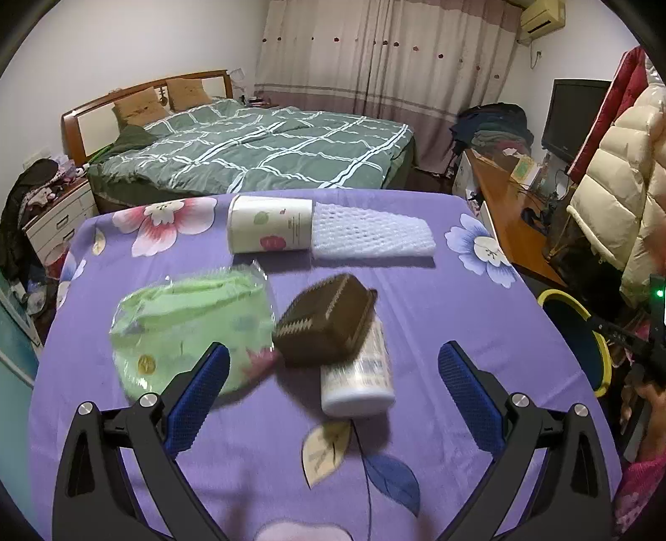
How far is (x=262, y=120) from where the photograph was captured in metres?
1.534

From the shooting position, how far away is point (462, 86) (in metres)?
1.994

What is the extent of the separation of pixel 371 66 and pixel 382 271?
119.00 inches

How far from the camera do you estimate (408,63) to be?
2.046 meters

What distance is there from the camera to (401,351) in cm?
20.6

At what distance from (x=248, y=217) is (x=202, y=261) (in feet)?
0.249

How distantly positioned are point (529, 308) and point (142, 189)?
4.501 feet

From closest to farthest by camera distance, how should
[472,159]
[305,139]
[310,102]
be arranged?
[305,139] < [472,159] < [310,102]

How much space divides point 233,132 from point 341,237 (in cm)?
139.9

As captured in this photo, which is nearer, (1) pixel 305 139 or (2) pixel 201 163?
(2) pixel 201 163

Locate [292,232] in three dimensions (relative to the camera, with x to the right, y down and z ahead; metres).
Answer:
(-0.040, -0.039, 0.255)

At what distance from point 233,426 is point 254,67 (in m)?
3.731

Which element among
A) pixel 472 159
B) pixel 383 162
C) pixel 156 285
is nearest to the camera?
pixel 156 285

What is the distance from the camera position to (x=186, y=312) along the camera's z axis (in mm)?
170

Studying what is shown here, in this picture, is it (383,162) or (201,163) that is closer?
(201,163)

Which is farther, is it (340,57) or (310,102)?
(310,102)

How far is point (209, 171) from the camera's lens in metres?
0.830

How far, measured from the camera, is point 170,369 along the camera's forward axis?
149 millimetres

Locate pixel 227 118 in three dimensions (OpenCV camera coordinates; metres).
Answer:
(-0.843, -1.236, 1.696)

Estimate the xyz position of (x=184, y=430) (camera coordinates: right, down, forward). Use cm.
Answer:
(-4.8, 5.1, 6.1)

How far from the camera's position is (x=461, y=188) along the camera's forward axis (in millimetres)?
1656

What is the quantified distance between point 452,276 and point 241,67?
3428 mm

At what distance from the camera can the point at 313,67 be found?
7.791 ft
